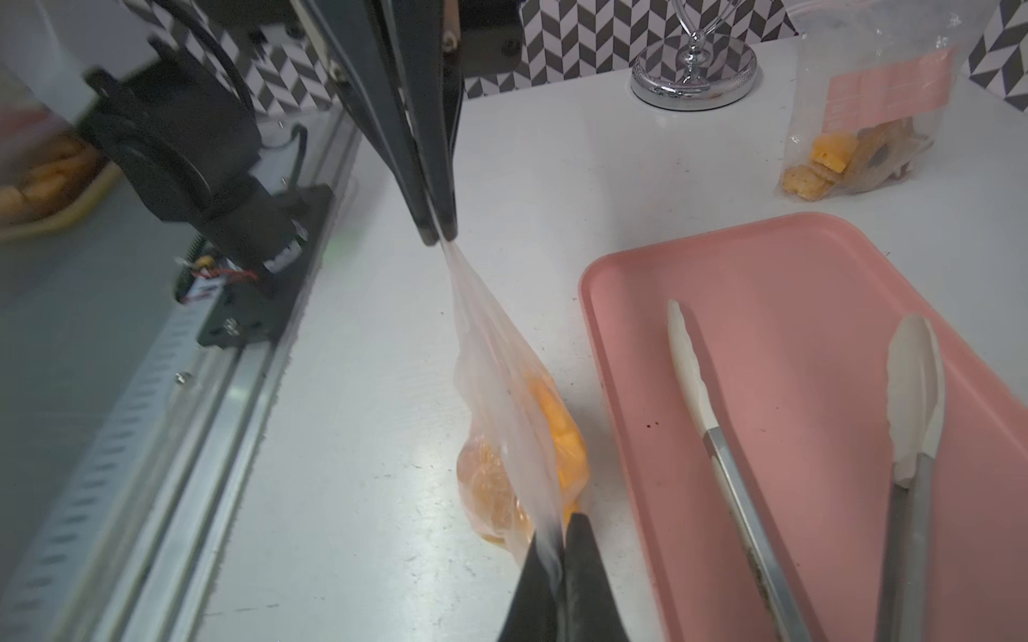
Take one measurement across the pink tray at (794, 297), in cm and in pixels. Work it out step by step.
Actual span ≈ 27.3 cm
Opposite edges: (803, 213), (803, 588)
Span in the image = 588 - 213 = 375 px
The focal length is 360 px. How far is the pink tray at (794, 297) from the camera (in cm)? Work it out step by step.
Distance from the camera = focal length × actual span / span in the image = 360 × 27.3 / 375 = 26.2 cm
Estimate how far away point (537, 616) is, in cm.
5.5
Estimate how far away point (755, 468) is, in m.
0.231
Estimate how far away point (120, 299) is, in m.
0.292
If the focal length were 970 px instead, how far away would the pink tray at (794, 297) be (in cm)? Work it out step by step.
Distance from the camera = focal length × actual span / span in the image = 970 × 27.3 / 375 = 70.6 cm
